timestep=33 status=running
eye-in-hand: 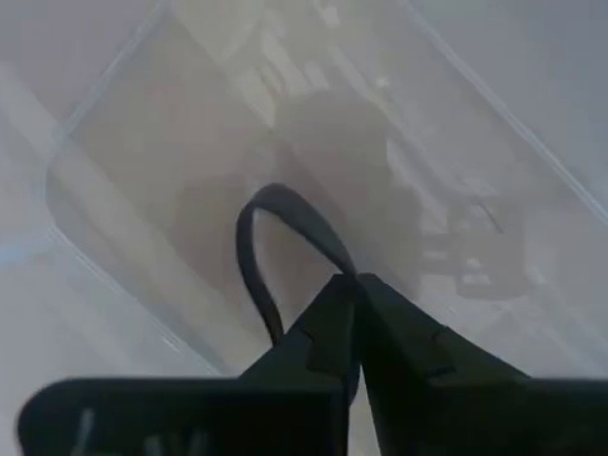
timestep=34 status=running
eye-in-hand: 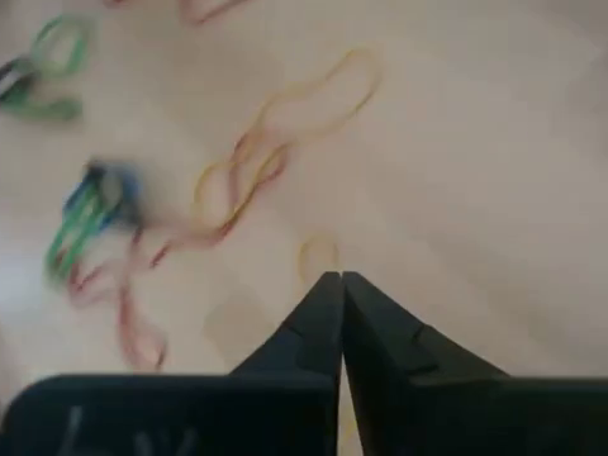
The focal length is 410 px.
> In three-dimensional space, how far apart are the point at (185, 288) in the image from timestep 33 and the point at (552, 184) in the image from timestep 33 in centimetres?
10.9
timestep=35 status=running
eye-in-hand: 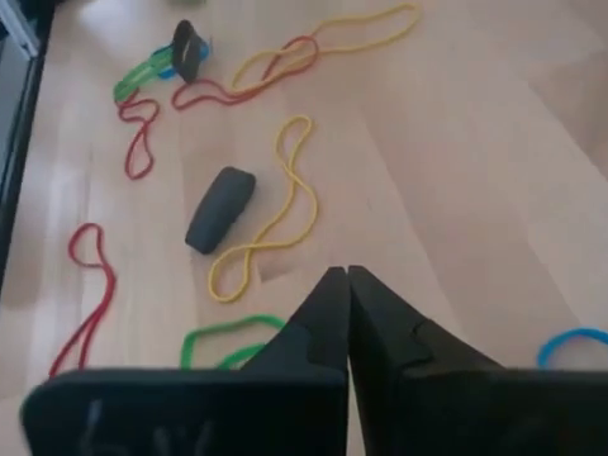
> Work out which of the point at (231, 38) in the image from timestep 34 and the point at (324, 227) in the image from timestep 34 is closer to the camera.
point at (324, 227) in the image from timestep 34
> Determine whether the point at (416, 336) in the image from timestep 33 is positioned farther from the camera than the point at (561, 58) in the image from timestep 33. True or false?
False
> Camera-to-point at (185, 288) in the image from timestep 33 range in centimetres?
12.6
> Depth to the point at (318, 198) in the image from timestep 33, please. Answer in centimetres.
11.7
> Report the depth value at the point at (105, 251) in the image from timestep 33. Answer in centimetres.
12.5
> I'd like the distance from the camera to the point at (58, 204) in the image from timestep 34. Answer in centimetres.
33.3
